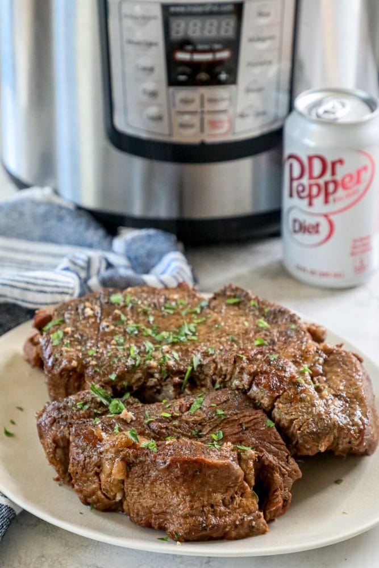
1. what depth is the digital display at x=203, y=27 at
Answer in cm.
about 88.1 centimetres
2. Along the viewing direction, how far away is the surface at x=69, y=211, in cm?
about 97.9 centimetres
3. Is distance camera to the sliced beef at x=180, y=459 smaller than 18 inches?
no
